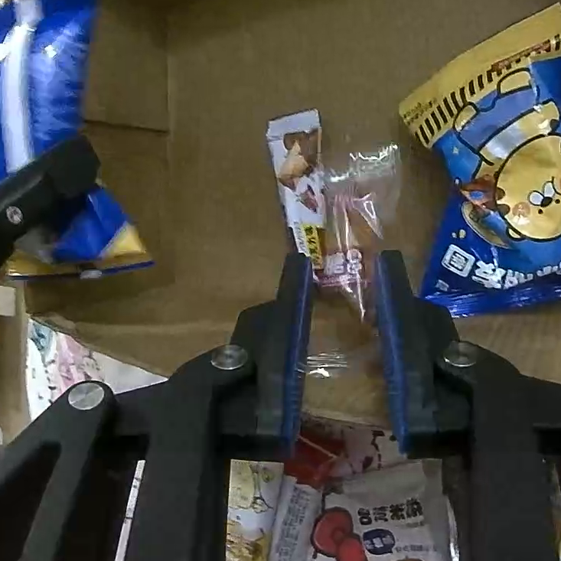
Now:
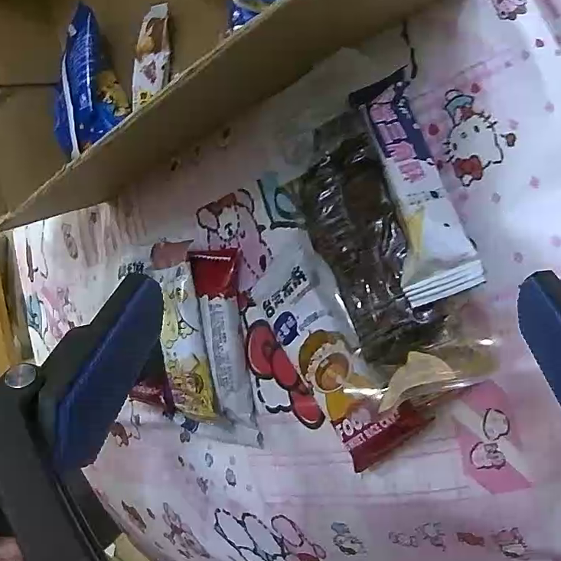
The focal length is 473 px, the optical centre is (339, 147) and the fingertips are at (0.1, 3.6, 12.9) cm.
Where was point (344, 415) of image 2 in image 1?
out of view
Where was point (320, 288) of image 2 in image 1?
[432, 522]
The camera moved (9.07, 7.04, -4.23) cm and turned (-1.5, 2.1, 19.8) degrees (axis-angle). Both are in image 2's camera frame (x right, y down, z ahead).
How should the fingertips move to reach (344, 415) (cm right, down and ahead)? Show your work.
In image 1: out of view, so can't triangulate
Depth ≈ 17.0 cm
Right of the camera ≈ 0.2 cm
Down from the camera ≈ 10.9 cm
Offset = (right, down, depth) − fingertips = (0.2, 10.9, 17.0) − (0.1, 3.6, 12.9) = (0.1, 7.3, 4.1) cm
If I closed now, would that point be between the fingertips? no
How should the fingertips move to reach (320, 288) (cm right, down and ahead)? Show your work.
In image 1: (432, 522)
Lens distortion: too large to triangulate
Depth ≈ 19.1 cm
Right of the camera ≈ -0.8 cm
Down from the camera ≈ 5.9 cm
Offset = (right, down, depth) − fingertips = (-0.8, 5.9, 19.1) − (0.1, 3.6, 12.9) = (-0.9, 2.3, 6.2) cm
If I closed now, would that point be between the fingertips? no
